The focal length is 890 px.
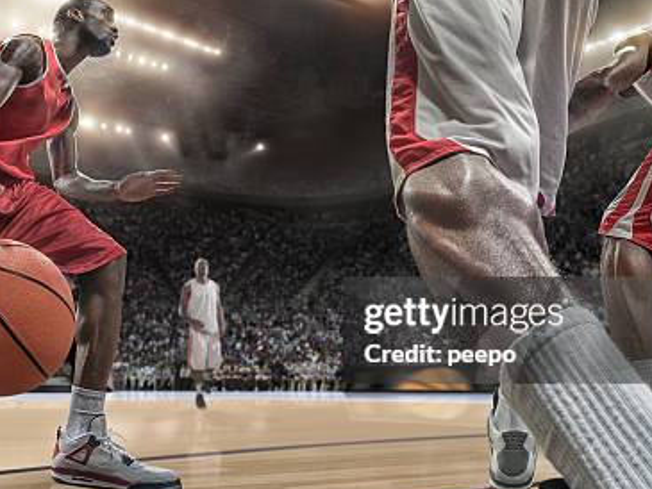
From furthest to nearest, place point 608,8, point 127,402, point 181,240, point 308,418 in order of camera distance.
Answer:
1. point 181,240
2. point 608,8
3. point 127,402
4. point 308,418

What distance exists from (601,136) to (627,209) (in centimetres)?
1008

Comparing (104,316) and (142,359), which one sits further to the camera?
(142,359)

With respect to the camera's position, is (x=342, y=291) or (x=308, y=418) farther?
(x=342, y=291)

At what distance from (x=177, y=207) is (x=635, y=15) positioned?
24.4ft

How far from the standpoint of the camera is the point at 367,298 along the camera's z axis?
1361cm

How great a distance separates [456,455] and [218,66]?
10.6m

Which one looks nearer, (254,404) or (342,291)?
(254,404)

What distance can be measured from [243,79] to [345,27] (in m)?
1.93

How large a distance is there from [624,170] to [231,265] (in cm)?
609

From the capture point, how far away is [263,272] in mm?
14525

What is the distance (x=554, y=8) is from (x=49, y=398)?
25.3ft

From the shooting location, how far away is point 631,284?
88.7 inches

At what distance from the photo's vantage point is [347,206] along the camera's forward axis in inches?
576

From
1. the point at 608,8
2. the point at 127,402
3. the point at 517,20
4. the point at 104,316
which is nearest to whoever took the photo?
the point at 517,20

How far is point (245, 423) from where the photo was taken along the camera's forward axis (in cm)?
459

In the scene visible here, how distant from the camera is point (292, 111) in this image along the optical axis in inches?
557

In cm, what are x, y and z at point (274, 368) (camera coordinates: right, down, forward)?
(-73, 175, 1256)

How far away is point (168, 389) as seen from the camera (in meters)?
11.1

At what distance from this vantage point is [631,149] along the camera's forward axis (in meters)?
11.2

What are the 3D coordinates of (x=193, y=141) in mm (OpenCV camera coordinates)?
(-2091, -1627, 14007)

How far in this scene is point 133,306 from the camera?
13.0 metres

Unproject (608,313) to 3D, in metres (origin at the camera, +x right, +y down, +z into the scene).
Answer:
(0.70, 0.17, 2.30)
